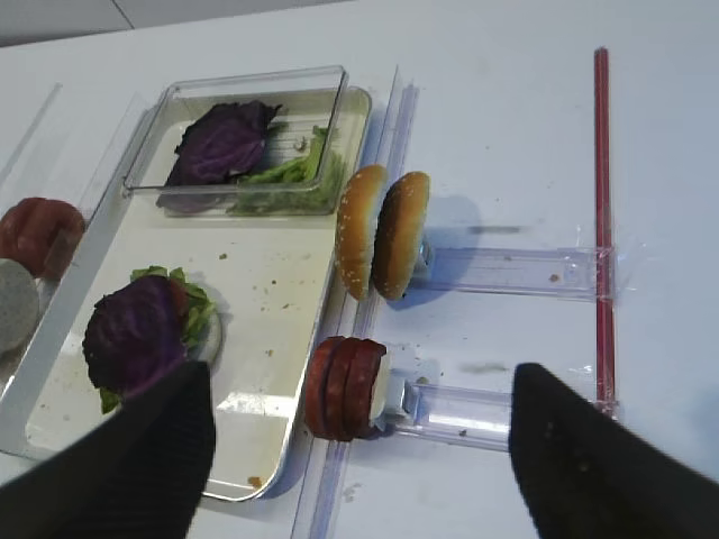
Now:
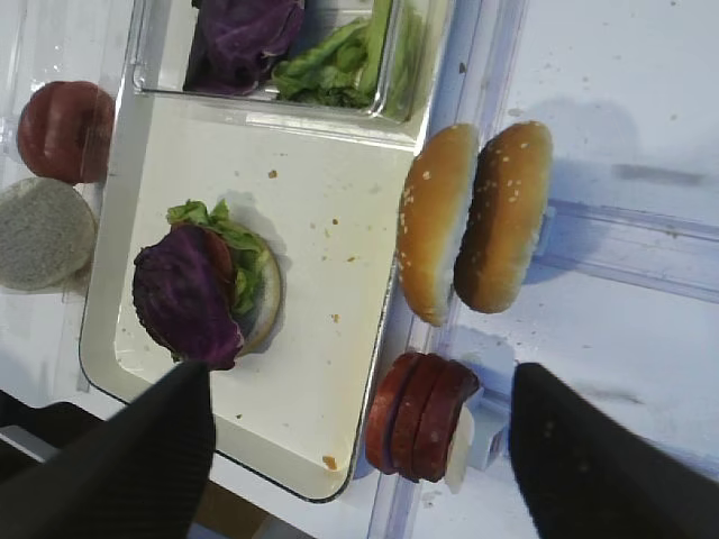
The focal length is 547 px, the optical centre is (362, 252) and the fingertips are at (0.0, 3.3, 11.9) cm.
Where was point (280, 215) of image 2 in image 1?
[226, 284]
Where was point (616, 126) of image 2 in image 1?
[466, 206]
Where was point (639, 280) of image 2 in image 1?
[492, 289]
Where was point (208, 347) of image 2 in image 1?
[154, 369]
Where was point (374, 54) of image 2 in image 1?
[311, 171]
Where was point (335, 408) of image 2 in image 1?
[264, 430]
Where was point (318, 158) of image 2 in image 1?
[262, 242]
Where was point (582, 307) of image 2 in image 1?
[459, 312]
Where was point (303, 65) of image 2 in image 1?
[260, 179]
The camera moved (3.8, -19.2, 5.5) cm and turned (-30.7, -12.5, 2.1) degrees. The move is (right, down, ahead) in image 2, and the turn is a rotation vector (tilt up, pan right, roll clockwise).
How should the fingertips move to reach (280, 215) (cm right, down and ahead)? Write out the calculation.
In image 1: (226, 284)
Lens distortion: small
With the camera's turn undone = (226, 284) rotated by (30.7, 12.5, -2.1) degrees = (338, -25)
Shift in y = -25 - 215 = -240 px
Pixels from centre = -25 - 252 = -277 px
Depth = (focal length × move down - pixels from centre × move ahead) / shift = (547 × (-19.2) - (-277) × 5.5) / (-240) = (-10502.4 - (-1523.5)) / (-240) = -8978.9 / (-240) = 37.4 cm
Right of the camera = (x - centre x) × depth / focal length = (280 - 362) × 37.4 / 547 = -5.6 cm
Down from the camera = (y - centre y) × depth / focal length = (215 - 252) × 37.4 / 547 = -2.5 cm
From the fingertips = (right, down, depth) - fingertips = (-5.6, -2.5, 37.4) - (0.0, 3.3, 11.9) = (-5.6, -5.8, 25.5) cm
Between the fingers? no
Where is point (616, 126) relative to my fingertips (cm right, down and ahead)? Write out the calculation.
In image 1: (466, 206)
Lens distortion: small
With the camera's turn undone = (466, 206) rotated by (30.7, 12.5, -2.1) degrees = (634, -168)
Shift in y = -168 - 126 = -294 px
Pixels from centre = -168 - 252 = -420 px
Depth = (focal length × move down - pixels from centre × move ahead) / shift = (547 × (-19.2) - (-420) × 5.5) / (-294) = (-10502.4 - (-2310)) / (-294) = -8192.4 / (-294) = 27.9 cm
Right of the camera ≈ 12.8 cm
Down from the camera ≈ -6.4 cm
From the fingertips = (right, down, depth) - fingertips = (12.8, -6.4, 27.9) - (0.0, 3.3, 11.9) = (12.8, -9.7, 16.0) cm
Between the fingers? no
